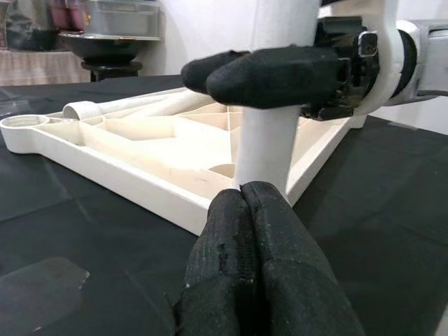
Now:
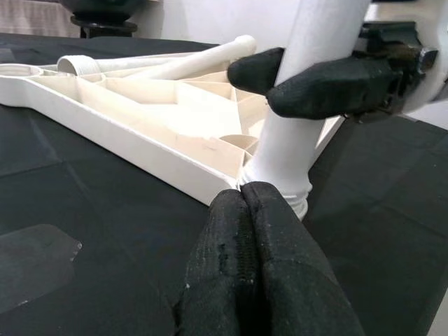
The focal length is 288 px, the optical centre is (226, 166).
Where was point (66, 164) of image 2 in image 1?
[73, 201]
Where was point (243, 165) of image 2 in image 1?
hidden
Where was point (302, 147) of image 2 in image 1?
moved
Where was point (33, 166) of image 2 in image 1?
[43, 205]
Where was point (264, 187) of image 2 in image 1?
on the gripper
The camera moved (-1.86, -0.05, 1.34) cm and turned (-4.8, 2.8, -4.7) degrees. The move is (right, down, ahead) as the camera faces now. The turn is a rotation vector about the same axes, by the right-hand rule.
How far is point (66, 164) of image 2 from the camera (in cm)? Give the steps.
Match in image 1: (73, 201)
Lens distortion: small
Without the rotation = (73, 201) rotated by (4.8, -2.8, 4.7) degrees = (54, 164)
Shift in x = 54 - 66 = -12 px
Pixels from centre = 54 - 226 = -172 px
Depth = (focal length · move right - pixels from centre · move ahead) / shift = (288 · (-1.86) - (-172) · 1.34) / (-12) = (-535.68 - (-230.48)) / (-12) = -305.2 / (-12) = 25.4 cm
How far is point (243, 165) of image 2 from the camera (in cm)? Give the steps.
Match in image 1: hidden, so can't triangulate
Depth ≈ 22.1 cm
